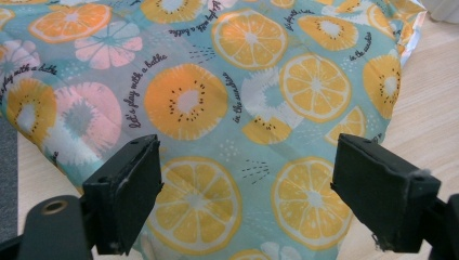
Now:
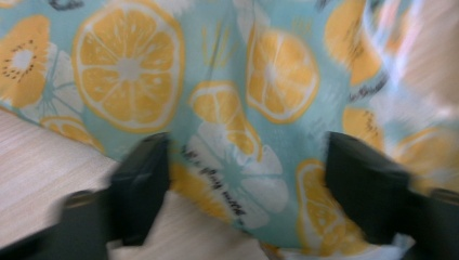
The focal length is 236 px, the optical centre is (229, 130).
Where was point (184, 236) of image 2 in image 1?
out of view
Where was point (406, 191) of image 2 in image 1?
on the gripper
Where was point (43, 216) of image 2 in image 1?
out of view
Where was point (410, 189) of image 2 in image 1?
on the gripper
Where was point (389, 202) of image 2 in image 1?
on the gripper
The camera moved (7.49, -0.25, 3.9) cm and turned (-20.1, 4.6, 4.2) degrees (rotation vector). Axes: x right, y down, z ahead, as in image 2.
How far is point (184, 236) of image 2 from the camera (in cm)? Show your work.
Match in image 1: out of view, so can't triangulate
Estimated depth ≈ 12.8 cm
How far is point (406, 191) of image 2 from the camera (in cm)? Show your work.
Match in image 1: it moves with the camera, so can't triangulate
Estimated depth ≈ 6.4 cm
